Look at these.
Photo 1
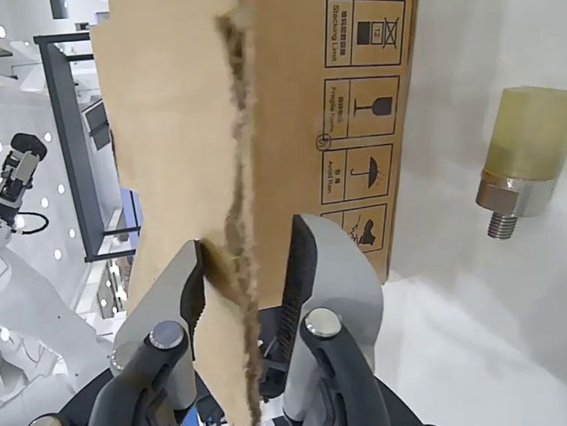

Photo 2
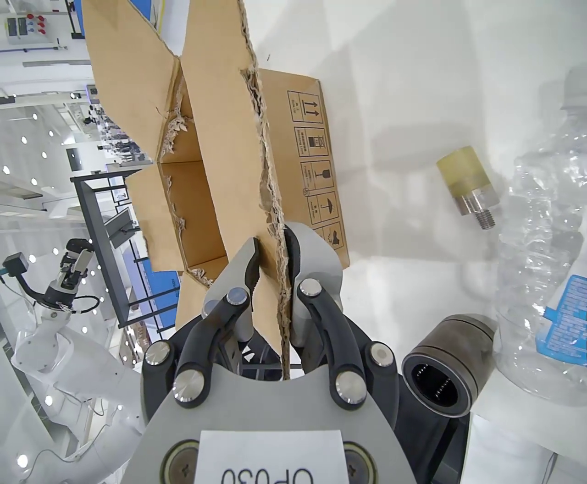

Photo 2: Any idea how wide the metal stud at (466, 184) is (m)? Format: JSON {"answer_m": 0.027}
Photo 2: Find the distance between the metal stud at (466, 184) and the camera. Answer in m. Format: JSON {"answer_m": 0.152}
